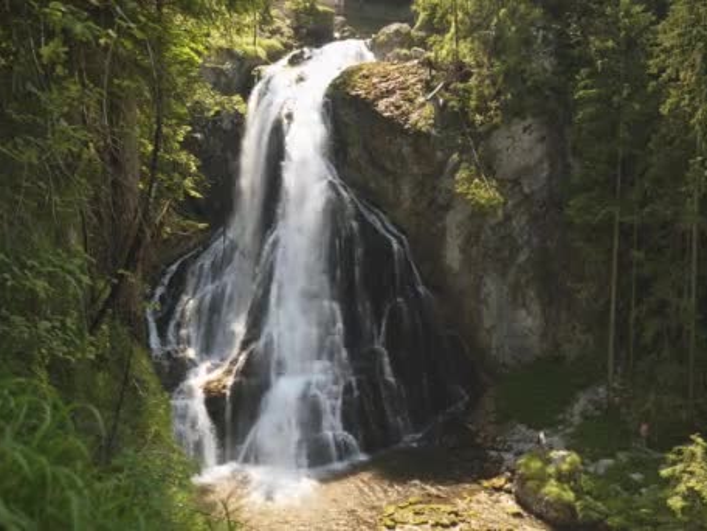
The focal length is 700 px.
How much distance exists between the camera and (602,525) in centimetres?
1172

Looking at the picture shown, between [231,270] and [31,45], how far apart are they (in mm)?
15197

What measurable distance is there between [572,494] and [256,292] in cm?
885

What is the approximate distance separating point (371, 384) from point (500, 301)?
3.97m

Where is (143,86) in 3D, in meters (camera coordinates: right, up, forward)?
(-1.32, 1.13, 4.38)

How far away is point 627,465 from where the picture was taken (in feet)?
43.6

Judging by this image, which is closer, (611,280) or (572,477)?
(572,477)

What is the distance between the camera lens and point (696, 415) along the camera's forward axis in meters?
13.8

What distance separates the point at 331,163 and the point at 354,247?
2.77 m

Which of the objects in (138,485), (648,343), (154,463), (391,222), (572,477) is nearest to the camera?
(138,485)

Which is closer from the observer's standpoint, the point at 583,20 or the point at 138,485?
the point at 138,485

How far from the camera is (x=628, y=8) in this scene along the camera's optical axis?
14641 millimetres

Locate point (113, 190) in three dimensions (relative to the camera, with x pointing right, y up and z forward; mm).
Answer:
(-1838, 577, 5332)

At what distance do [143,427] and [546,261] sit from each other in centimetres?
1354

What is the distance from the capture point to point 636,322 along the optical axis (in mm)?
15894

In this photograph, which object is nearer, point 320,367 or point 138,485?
point 138,485

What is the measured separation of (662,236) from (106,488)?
50.5 feet

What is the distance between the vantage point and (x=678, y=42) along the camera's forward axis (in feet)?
43.9

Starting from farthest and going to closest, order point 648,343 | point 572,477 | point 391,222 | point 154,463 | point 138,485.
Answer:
1. point 391,222
2. point 648,343
3. point 572,477
4. point 154,463
5. point 138,485

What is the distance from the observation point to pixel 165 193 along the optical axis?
6.24 metres

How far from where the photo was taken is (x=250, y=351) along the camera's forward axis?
16239 millimetres

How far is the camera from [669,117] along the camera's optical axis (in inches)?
551

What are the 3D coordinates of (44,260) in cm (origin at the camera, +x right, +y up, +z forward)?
(-165, 3, 369)
